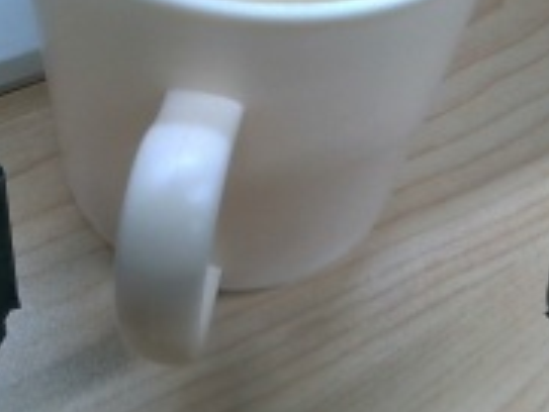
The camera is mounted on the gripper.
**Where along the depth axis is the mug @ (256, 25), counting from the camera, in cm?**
Relative to the camera, the mug @ (256, 25) sits at a depth of 8.2 cm.

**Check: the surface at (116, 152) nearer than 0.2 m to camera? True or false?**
true

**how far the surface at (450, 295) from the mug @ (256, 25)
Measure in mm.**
As the crow flies, the surface at (450, 295) to the mug @ (256, 25) is 106 mm.

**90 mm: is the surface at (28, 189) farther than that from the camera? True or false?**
true

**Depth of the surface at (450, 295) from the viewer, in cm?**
The estimated depth of the surface at (450, 295) from the camera is 16.7 cm.

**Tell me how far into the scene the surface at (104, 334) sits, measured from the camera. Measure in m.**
The surface at (104, 334) lies at roughly 0.151 m from the camera.

